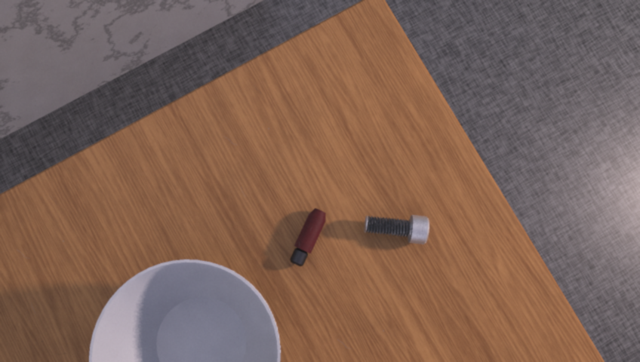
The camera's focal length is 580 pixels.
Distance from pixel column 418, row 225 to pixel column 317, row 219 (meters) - 0.09m
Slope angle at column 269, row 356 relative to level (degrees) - 64°
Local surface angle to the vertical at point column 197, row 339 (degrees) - 90°
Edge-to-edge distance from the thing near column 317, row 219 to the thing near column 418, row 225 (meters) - 0.04m
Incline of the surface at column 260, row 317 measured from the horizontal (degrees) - 59°
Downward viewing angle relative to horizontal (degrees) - 83°
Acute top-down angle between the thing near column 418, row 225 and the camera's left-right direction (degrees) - 6°
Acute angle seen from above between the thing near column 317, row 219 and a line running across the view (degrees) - 65°
